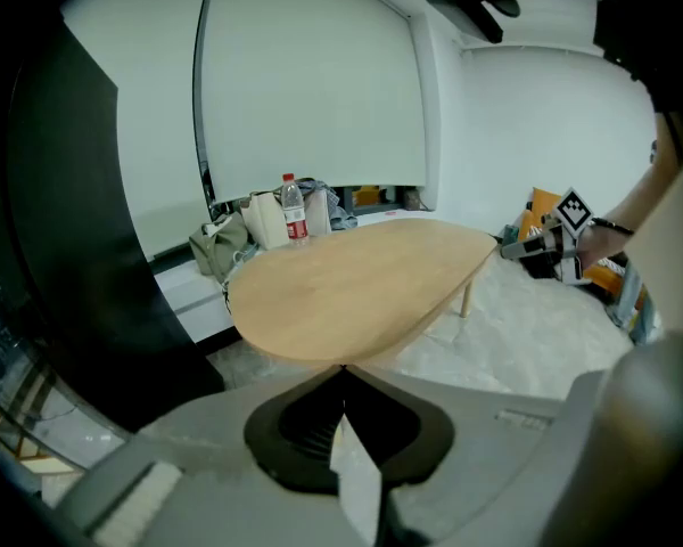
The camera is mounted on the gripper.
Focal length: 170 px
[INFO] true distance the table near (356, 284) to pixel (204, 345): 77.5 cm
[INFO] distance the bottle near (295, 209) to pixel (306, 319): 32.9 cm
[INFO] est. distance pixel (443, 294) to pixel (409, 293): 6.3 cm
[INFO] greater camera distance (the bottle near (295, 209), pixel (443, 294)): the bottle near (295, 209)
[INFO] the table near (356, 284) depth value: 32.5 cm
